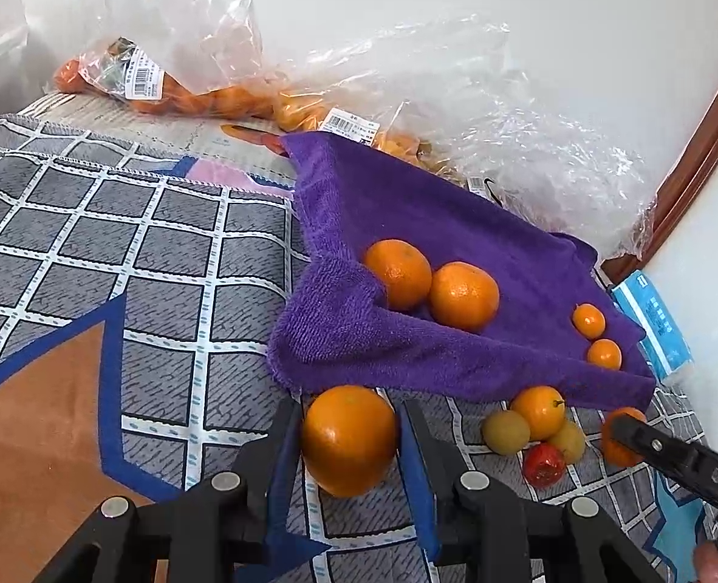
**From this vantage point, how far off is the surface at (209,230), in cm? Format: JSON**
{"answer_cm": 19.5}

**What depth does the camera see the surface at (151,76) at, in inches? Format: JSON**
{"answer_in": 9.3}

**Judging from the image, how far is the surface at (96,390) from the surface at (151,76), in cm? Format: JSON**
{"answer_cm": 26.3}

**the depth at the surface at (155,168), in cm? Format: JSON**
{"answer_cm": 21.4}

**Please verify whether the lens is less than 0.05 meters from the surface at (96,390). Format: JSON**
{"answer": false}

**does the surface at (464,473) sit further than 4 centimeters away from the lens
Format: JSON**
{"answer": true}

